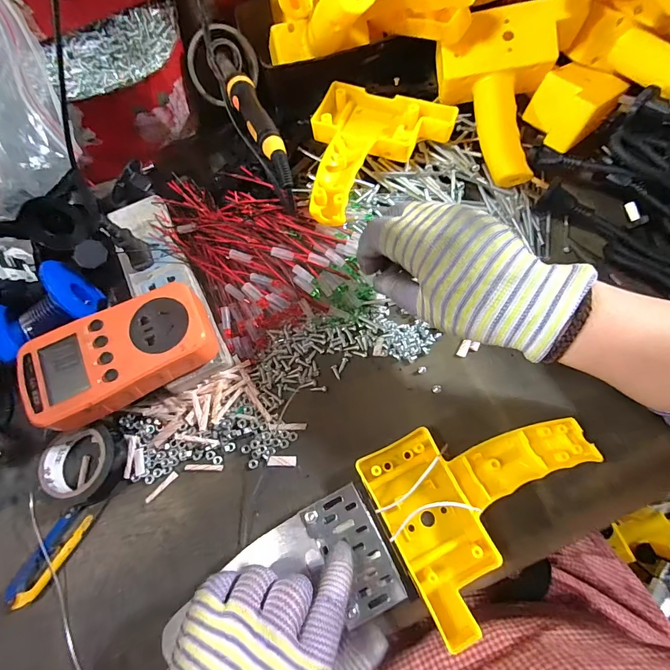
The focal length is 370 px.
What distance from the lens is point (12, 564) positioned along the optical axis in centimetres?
27.3

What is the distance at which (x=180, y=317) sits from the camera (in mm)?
264

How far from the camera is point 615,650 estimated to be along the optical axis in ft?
0.691

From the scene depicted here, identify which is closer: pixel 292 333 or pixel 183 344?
pixel 183 344

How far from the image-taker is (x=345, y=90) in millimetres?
370

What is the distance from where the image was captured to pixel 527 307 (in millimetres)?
214

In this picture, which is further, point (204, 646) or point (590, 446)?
point (590, 446)

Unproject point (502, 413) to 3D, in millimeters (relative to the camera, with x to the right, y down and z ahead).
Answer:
(135, 63, 300)

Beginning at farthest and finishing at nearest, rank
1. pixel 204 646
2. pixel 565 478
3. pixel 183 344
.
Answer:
pixel 565 478, pixel 183 344, pixel 204 646

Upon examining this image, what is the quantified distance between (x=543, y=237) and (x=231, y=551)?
381 millimetres

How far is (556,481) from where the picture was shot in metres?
0.286

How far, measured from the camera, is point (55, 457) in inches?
11.42

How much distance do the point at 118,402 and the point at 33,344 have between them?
0.240ft

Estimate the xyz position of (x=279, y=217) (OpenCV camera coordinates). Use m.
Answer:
(-0.049, -0.104, 0.330)

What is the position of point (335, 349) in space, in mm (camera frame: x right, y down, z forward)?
(0, 13, 324)

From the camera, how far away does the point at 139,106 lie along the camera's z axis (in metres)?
0.341

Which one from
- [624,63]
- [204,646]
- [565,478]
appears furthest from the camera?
[624,63]

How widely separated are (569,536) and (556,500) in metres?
0.026

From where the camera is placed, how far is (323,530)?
0.831ft

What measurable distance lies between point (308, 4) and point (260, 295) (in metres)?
0.258

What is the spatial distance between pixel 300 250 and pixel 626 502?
1.060 feet

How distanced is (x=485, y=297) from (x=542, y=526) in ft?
0.606

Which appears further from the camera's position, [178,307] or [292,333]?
[292,333]
